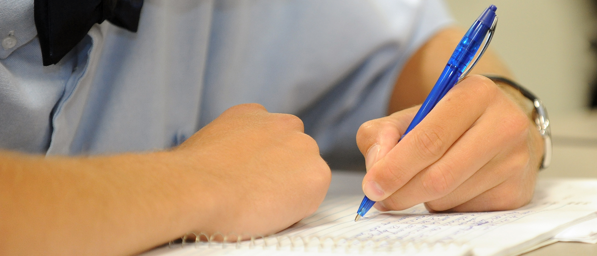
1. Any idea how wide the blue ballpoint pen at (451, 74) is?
About 10 millimeters across.
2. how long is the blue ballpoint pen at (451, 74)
Maybe 135 millimeters.
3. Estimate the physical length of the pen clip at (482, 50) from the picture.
It comes to about 42 millimeters.
